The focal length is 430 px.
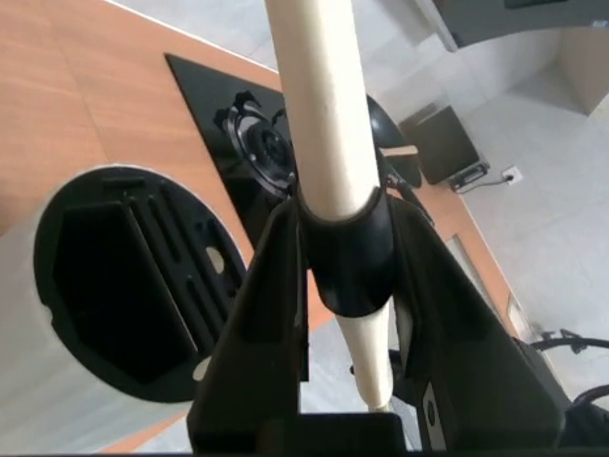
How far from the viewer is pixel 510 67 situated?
1573 millimetres

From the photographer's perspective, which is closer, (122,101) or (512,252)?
(122,101)

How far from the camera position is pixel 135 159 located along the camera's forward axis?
21.40 inches

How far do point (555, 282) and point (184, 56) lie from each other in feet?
5.55

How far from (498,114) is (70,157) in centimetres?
179.2

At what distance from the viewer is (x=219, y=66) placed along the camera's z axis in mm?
840

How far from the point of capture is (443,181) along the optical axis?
159.6cm

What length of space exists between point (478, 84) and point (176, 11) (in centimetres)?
127.1

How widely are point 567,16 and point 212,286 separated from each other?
105.8 centimetres

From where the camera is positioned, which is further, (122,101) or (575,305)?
(575,305)

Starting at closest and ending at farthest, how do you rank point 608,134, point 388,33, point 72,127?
1. point 72,127
2. point 388,33
3. point 608,134

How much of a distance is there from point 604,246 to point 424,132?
85.8cm

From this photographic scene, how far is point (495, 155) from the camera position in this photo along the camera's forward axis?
1.82 metres

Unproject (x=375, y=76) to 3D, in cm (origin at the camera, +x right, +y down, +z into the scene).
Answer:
(21.6, -46.1, 127.4)

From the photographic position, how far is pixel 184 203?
0.25m

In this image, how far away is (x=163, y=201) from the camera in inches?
9.48

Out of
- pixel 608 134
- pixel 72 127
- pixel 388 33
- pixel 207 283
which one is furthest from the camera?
pixel 608 134

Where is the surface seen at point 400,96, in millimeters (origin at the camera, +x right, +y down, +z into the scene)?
(337, -463, 1467)

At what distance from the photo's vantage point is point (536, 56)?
1557 mm

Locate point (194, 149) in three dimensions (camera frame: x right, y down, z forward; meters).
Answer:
(-0.168, -0.121, 0.655)

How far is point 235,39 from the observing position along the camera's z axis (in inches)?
34.64

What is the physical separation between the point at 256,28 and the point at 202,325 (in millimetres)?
791

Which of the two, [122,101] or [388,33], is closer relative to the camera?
[122,101]
